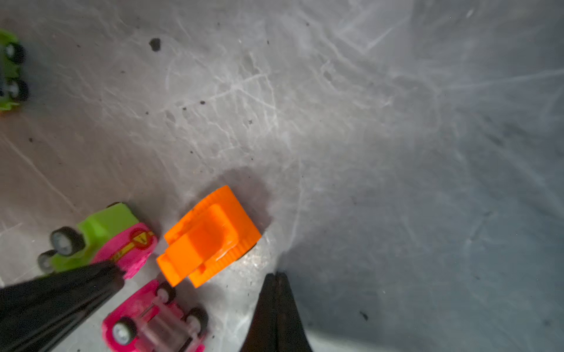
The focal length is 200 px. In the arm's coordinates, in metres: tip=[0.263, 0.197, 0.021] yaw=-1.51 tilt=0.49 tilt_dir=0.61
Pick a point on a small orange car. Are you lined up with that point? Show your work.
Small orange car: at (216, 233)
Where the gripper would land: (276, 276)
Gap right in the image ≈ -0.018 m
Gap up in the image ≈ 0.027 m
Image right, in the arm's axes = (cos(yaw), sin(yaw)) = (cos(-1.51), sin(-1.51)) = (0.061, -0.998)
Image up, in the arm's axes = (-sin(yaw), cos(yaw)) = (0.998, 0.061)
Move = gap right * image right + gap up * image up = -0.018 * (0.061, -0.998) + 0.027 * (0.998, 0.061) = (0.026, 0.020) m
Goal = tip + move = (0.263, 0.197) + (0.026, 0.020) = (0.289, 0.217) m
Distance to move = sqrt(0.026^2 + 0.020^2) = 0.033 m
Lined up (within 0.02 m)? 0.033 >= 0.02, so no
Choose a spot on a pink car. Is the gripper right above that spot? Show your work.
Pink car: at (147, 325)
Where the gripper would land: (276, 276)
Gap right in the image ≈ -0.057 m
Gap up in the image ≈ -0.020 m
Image right, in the arm's axes = (cos(yaw), sin(yaw)) = (cos(-1.51), sin(-1.51)) = (0.061, -0.998)
Image up, in the arm's axes = (-sin(yaw), cos(yaw)) = (0.998, 0.061)
Move = gap right * image right + gap up * image up = -0.057 * (0.061, -0.998) + (-0.020) * (0.998, 0.061) = (-0.023, 0.056) m
Goal = tip + move = (0.263, 0.197) + (-0.023, 0.056) = (0.240, 0.253) m
Distance to move = sqrt((-0.023)^2 + 0.056^2) = 0.061 m
Lined up (within 0.02 m)? 0.061 >= 0.02, so no
